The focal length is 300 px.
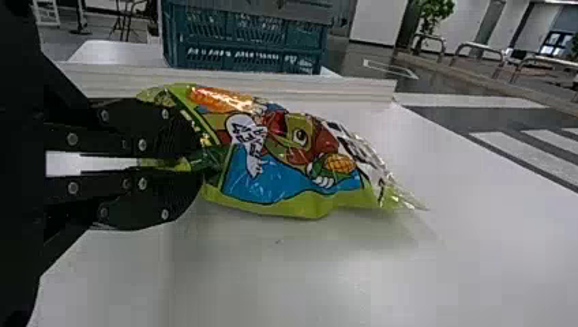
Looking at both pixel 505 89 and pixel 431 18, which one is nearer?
pixel 505 89

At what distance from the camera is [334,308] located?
173mm

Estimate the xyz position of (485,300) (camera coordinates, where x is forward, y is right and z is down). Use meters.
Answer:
(0.195, 0.128, 0.092)

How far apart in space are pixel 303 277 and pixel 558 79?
10.561 meters

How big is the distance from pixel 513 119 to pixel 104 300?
4916mm

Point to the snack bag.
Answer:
(293, 157)

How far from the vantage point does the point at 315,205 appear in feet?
0.771

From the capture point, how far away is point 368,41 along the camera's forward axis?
32.129ft

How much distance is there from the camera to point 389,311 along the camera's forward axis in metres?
0.177

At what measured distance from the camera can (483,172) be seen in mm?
375

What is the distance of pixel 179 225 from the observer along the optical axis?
21.4 cm

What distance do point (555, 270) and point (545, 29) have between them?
14.328m

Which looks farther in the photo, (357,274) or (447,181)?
(447,181)

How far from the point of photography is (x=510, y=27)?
10714mm

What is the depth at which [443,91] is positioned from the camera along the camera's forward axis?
4.902 m

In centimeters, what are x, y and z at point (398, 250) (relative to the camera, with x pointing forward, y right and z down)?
(22.5, 8.0, 6.7)

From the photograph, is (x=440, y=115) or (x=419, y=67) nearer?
(x=440, y=115)

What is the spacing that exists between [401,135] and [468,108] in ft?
14.208
